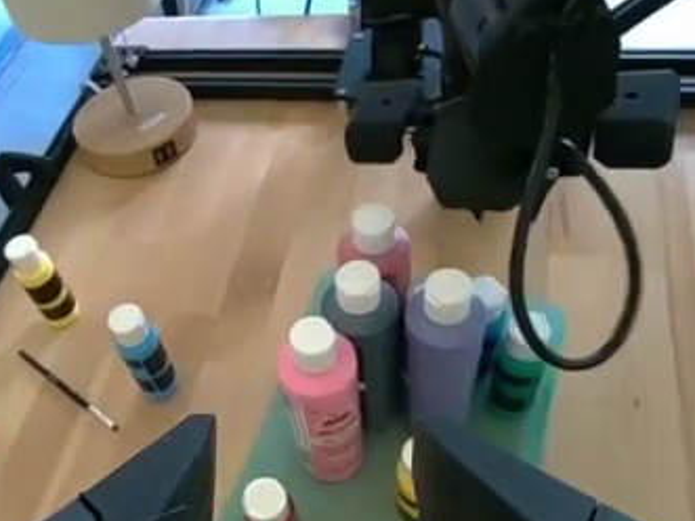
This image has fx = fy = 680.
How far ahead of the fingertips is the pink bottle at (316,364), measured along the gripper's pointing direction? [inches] 10.6
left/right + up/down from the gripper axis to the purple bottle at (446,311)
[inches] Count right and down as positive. [4.1, 2.9]
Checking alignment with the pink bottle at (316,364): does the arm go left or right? right
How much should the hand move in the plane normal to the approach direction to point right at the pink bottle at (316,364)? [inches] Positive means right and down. [1.1, 4.0]
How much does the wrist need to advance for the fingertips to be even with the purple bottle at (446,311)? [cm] 28.1
